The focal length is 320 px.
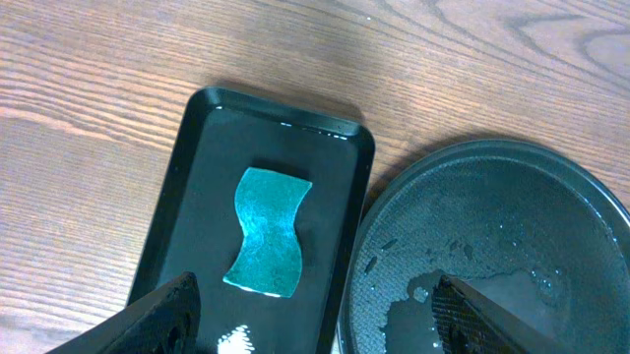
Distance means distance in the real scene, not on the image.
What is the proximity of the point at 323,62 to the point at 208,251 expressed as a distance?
24.3 centimetres

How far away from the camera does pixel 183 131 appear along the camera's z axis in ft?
1.013

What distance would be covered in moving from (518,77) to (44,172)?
54.3 cm

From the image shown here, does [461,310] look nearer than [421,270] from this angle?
Yes

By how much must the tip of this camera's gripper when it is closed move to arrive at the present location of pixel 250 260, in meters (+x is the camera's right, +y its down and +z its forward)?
(-0.062, 0.045, 0.207)

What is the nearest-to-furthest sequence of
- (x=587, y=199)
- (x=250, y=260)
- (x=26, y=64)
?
(x=250, y=260) < (x=26, y=64) < (x=587, y=199)

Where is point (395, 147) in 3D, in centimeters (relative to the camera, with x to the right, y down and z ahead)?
(8.8, -3.3, 36.3)

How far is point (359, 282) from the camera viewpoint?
33.7 cm

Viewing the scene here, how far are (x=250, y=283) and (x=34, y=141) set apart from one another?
0.880 feet

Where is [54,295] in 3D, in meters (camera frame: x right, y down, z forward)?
(-0.256, 0.115, 0.309)

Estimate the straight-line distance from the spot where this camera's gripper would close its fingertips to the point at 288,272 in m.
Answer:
0.219

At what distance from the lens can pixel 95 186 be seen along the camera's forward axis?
32.6cm

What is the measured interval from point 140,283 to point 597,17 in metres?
0.618

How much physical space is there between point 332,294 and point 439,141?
21.0 centimetres

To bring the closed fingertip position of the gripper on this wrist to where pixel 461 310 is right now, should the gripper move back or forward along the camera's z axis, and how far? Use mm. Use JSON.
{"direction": "back", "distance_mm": 20}

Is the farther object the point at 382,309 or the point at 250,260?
the point at 382,309

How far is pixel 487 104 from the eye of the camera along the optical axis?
38.1 centimetres

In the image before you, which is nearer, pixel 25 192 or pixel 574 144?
pixel 25 192

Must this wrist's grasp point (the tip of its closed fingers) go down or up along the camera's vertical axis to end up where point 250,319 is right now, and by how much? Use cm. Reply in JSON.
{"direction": "down", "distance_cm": 11.0}

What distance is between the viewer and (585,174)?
361 millimetres

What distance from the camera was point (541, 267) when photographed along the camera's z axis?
35.9cm

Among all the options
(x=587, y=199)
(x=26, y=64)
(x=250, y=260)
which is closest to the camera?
(x=250, y=260)

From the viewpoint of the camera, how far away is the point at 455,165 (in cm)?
36.3

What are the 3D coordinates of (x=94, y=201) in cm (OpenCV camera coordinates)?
(-22.8, 2.4, 32.4)

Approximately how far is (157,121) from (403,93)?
275 millimetres

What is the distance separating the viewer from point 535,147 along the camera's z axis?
1.174 feet

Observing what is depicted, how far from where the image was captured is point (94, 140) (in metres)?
0.332
